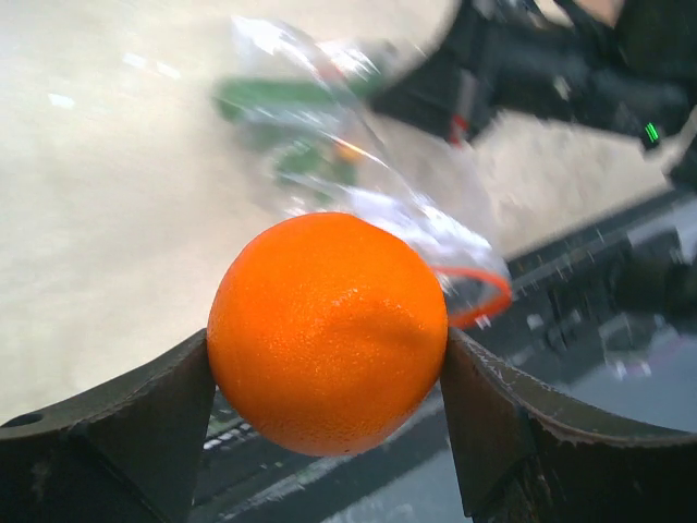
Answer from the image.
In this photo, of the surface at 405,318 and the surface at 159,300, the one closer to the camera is the surface at 405,318.
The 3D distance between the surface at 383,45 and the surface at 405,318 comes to 0.31 meters.
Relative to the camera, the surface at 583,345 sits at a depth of 0.46 meters.
